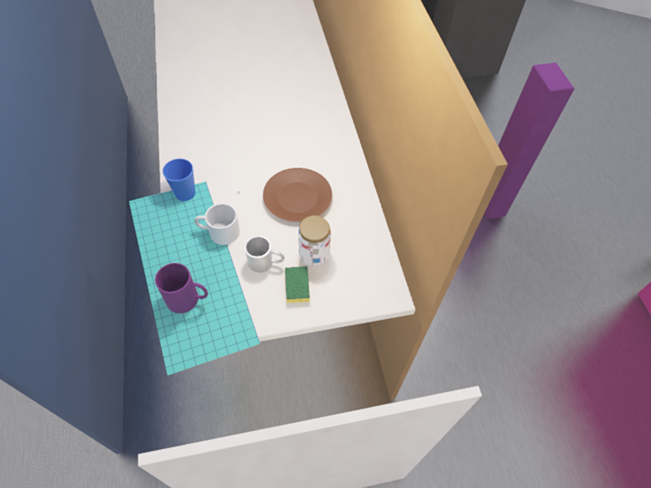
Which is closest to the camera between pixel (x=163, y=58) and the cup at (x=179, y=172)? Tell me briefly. The nearer one is the cup at (x=179, y=172).
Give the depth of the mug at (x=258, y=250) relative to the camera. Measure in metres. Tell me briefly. Depth: 1.40 meters.
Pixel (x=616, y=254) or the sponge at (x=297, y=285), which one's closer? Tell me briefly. The sponge at (x=297, y=285) is closest.
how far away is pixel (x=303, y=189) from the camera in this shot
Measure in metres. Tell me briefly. Its depth is about 1.53 meters.
